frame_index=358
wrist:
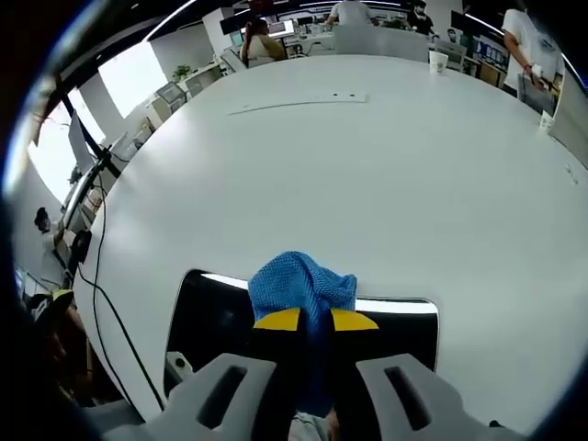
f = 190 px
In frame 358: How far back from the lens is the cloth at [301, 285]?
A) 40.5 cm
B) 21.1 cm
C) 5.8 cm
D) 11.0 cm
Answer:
D
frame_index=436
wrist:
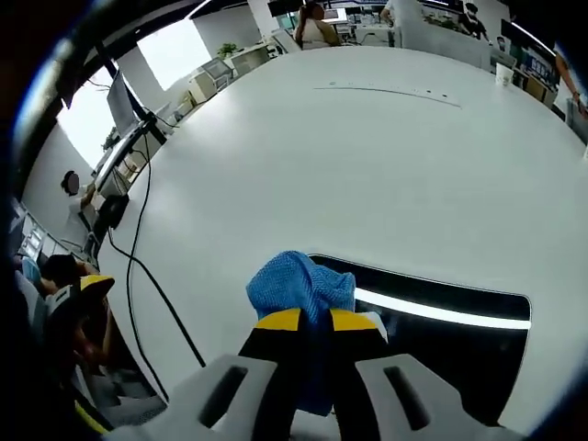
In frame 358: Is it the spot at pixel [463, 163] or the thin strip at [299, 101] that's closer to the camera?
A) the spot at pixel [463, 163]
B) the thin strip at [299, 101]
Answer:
A
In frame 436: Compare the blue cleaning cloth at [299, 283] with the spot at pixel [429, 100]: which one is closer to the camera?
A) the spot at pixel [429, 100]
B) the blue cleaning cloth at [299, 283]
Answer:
B
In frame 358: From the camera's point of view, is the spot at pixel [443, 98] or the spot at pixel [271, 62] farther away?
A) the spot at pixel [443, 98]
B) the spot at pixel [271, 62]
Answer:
B
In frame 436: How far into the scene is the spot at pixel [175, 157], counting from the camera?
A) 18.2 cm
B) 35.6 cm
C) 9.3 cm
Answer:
B
